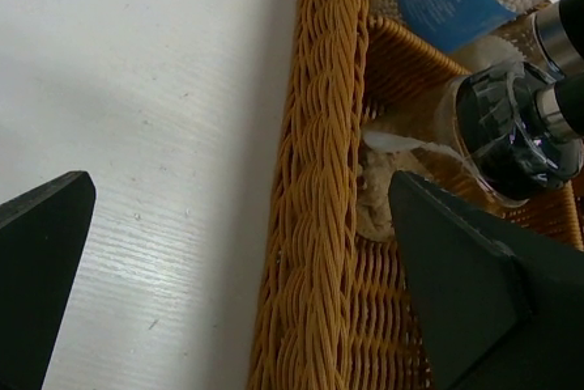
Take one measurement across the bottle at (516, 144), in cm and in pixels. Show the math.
Real span ~ 5.4 cm
Opposite edges: (484, 71), (539, 193)
Span in the image = sqrt((539 - 484)**2 + (193 - 71)**2) = 134 px
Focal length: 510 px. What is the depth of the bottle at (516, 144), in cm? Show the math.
Depth = focal length * real span / span in the image = 510 * 5.4 / 134 = 20.6 cm
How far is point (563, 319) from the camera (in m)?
0.066
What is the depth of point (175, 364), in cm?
21.0
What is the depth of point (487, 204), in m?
0.223
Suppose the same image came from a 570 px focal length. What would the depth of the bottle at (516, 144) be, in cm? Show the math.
Depth = focal length * real span / span in the image = 570 * 5.4 / 134 = 23.0 cm
